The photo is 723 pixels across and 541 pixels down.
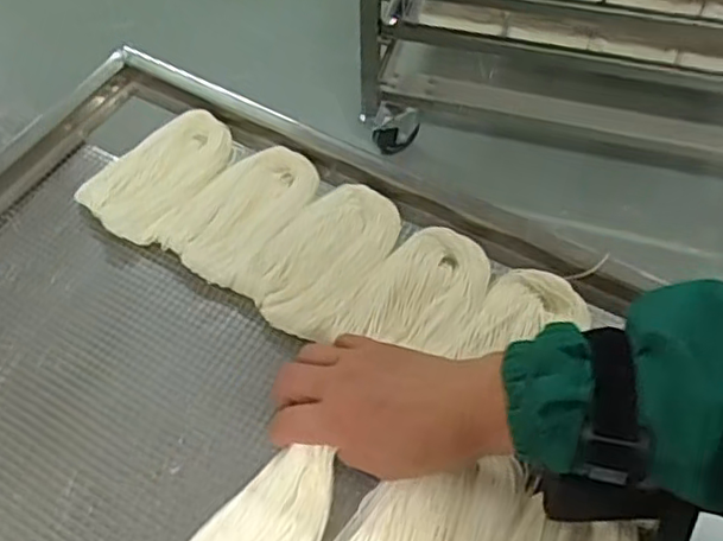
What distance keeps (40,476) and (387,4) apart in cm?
97.4

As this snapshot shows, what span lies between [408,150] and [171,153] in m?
1.000

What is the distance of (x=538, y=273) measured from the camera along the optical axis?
57.6 cm

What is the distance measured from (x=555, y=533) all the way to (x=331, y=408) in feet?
0.524

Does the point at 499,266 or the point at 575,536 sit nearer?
the point at 575,536

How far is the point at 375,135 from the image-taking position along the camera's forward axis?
1498 millimetres

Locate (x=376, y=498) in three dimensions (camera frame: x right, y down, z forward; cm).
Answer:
(1.0, 14.6, 47.8)

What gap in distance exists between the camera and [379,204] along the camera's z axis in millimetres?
617

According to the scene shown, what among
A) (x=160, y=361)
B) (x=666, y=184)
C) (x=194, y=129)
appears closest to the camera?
(x=160, y=361)

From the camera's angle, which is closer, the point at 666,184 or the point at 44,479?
the point at 44,479

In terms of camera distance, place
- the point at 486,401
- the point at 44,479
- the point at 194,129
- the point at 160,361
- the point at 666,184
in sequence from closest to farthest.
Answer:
the point at 486,401
the point at 44,479
the point at 160,361
the point at 194,129
the point at 666,184

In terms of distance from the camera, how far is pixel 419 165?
160.4 centimetres

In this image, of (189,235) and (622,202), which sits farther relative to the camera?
(622,202)

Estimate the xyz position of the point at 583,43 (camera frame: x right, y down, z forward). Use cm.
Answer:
(37.4, -38.4, 126.7)

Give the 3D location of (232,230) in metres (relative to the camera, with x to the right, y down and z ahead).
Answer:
(-0.104, -0.032, 0.592)

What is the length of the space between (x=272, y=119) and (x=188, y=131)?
75 millimetres

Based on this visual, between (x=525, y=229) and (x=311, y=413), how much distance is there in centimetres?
23.8

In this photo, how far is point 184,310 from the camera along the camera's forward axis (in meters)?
0.569

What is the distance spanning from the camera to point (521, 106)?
142.8cm

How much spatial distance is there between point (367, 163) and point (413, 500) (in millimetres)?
283

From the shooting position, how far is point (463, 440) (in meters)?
0.440

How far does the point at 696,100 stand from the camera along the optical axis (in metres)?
1.515

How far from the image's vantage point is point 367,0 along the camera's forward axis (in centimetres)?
123.6
